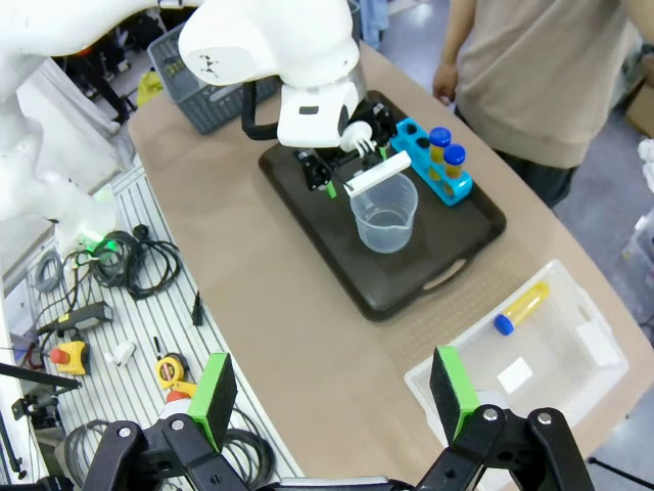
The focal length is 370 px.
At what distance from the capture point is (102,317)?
30.35 inches

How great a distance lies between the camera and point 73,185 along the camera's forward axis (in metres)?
0.753

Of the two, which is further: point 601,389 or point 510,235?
point 510,235

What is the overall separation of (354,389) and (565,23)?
0.675 metres

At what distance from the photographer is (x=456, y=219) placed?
606mm

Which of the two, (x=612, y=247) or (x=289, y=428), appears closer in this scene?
(x=289, y=428)

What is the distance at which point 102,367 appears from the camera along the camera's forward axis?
76.5cm

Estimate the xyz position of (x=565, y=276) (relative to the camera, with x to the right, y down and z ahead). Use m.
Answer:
(0.352, 0.035, 0.471)

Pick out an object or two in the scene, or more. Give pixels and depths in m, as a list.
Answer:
- white basket (566, 353): 0.496 m

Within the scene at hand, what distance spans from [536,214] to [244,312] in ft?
1.773

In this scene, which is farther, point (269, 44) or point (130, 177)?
point (130, 177)

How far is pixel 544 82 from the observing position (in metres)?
0.540

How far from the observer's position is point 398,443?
49.8cm

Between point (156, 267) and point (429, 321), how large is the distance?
636 mm

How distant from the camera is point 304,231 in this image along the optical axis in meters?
0.649

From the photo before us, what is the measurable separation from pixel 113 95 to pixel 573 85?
2.339 meters

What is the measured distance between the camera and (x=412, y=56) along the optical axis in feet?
6.574

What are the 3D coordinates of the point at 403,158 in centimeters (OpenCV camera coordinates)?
(8.0, -10.1, 38.1)
